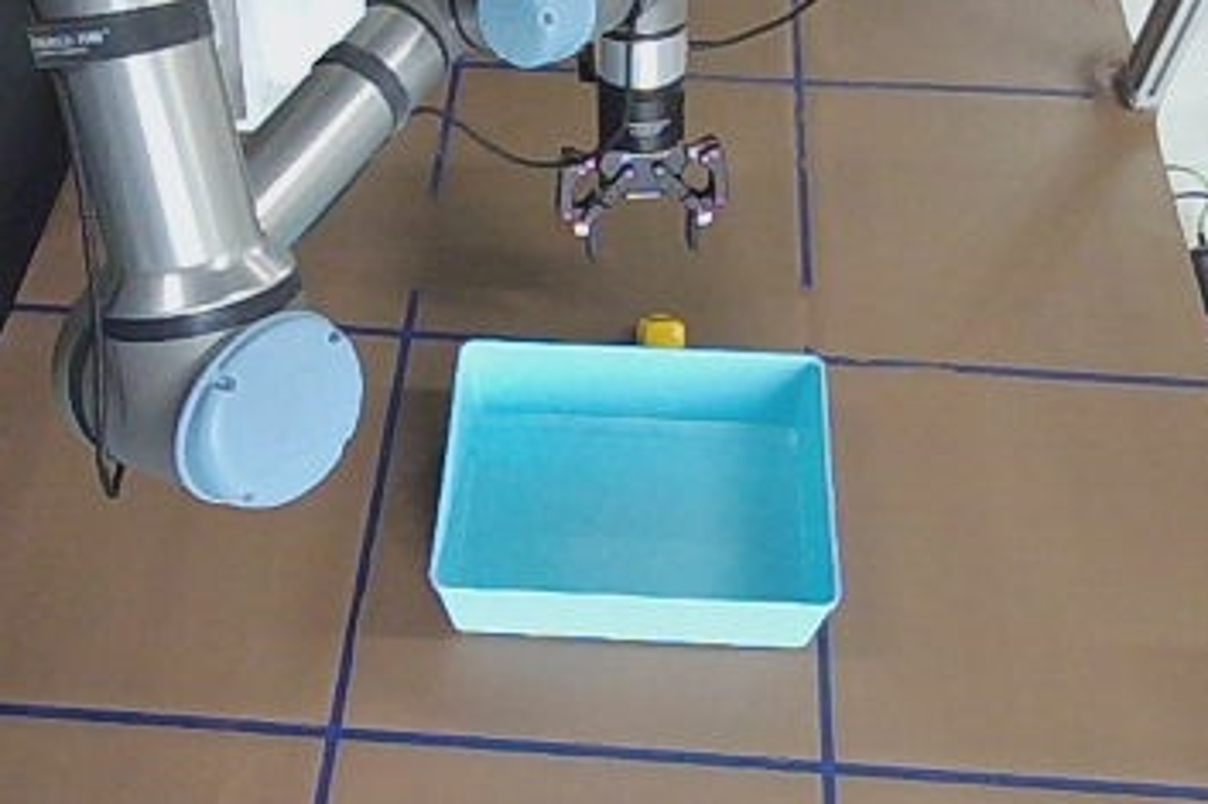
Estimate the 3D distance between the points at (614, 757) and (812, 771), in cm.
15.8
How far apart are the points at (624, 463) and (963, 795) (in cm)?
39.7
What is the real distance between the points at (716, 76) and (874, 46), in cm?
20.0
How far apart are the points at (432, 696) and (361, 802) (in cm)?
10.0
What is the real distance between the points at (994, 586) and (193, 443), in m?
0.718
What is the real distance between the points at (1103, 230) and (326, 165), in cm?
85.4
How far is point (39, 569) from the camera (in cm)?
111.2
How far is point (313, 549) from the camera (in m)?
1.119
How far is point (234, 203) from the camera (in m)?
0.693
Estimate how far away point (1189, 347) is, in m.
1.246
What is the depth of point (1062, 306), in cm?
127.5
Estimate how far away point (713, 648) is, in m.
1.063
